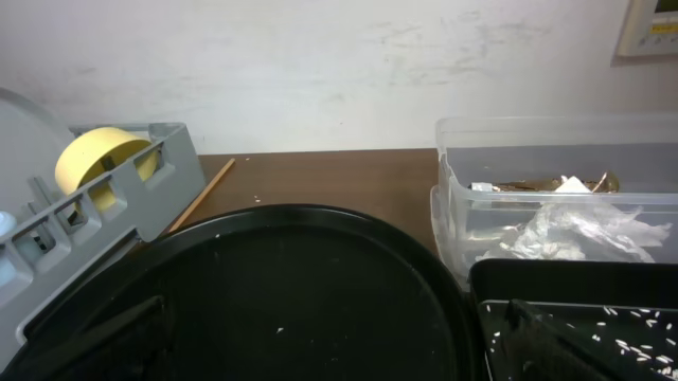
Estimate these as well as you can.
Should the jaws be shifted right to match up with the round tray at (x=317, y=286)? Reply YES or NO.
NO.

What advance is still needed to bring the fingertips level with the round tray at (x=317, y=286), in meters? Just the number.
0.194

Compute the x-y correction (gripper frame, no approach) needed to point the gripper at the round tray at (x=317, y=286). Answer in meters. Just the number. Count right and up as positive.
-0.020, -0.154

